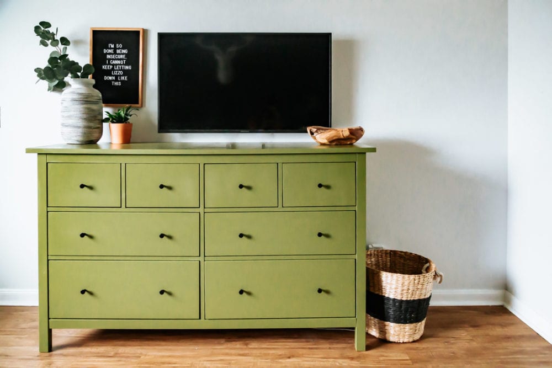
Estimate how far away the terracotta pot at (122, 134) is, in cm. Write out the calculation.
Edge pixels: (110, 132), (131, 132)
True size ≈ 12.0 cm
Size in pixels = 131 - 110 = 21 px
Focal length ≈ 480 px
Distance = focal length * true size / size in pixels = 480 * 12.0 / 21 = 274.3 cm
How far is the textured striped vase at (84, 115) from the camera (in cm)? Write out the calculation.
Edge pixels: (81, 78), (81, 144)
True size ≈ 33.9 cm
Size in pixels = 144 - 78 = 66 px
Distance = focal length * true size / size in pixels = 480 * 33.9 / 66 = 246.5 cm
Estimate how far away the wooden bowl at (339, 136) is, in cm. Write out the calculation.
Edge pixels: (307, 132), (364, 133)
True size ≈ 29.2 cm
Size in pixels = sqrt((364 - 307)^2 + (133 - 132)^2) = 57 px
Distance = focal length * true size / size in pixels = 480 * 29.2 / 57 = 245.9 cm
